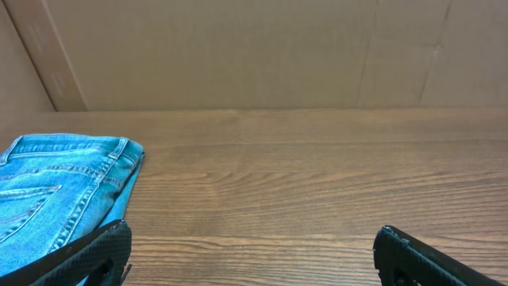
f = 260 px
Are my fingertips within 220 mm of the waistband?
[A] Yes
[B] No
B
What side-to-side motion aligns the claw with the jeans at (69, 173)?
[A] left: 235 mm
[B] right: 235 mm
A
Tell me how much farther the gripper must advance to line up with the jeans.
[A] 203 mm
[B] 89 mm
[C] 307 mm
[D] 134 mm
A
